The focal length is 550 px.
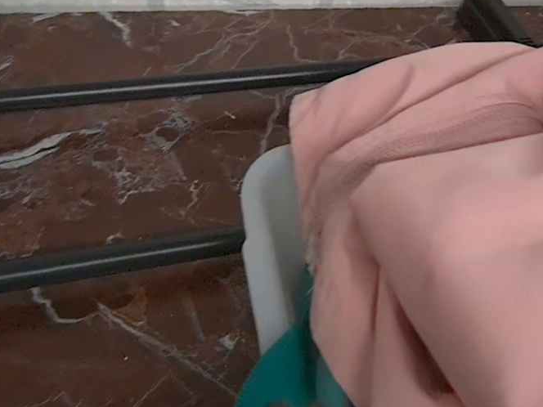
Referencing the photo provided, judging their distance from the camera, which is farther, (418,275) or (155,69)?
(155,69)

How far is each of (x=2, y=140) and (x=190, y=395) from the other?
25.7 cm

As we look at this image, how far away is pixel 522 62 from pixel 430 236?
184 mm

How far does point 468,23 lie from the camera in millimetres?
617

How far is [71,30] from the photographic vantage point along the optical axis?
556 mm

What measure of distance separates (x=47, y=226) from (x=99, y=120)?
10.6 centimetres

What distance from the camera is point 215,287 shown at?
40.7 cm

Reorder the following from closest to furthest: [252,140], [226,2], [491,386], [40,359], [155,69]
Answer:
[491,386]
[40,359]
[252,140]
[155,69]
[226,2]

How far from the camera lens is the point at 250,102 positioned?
51.8 cm

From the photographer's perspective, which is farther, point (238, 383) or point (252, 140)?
point (252, 140)

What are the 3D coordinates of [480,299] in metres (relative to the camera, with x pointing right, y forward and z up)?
(0.067, 0.176, -0.028)

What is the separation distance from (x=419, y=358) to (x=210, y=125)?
1.097 ft

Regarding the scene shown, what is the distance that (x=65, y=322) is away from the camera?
0.385 m

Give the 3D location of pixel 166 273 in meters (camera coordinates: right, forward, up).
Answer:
(-0.074, 0.411, -0.044)

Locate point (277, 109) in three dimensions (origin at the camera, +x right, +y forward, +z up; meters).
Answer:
(0.007, 0.518, 0.086)

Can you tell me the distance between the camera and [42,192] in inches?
17.39

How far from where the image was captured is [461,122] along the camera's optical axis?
284 mm

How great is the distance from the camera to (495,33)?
57.8 cm

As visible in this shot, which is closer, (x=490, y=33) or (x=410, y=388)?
(x=410, y=388)

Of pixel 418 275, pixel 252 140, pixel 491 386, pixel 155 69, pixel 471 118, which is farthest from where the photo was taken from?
pixel 155 69

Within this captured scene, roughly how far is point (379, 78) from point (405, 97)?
27 mm

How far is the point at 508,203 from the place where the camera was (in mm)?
185

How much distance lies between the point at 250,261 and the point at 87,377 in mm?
141
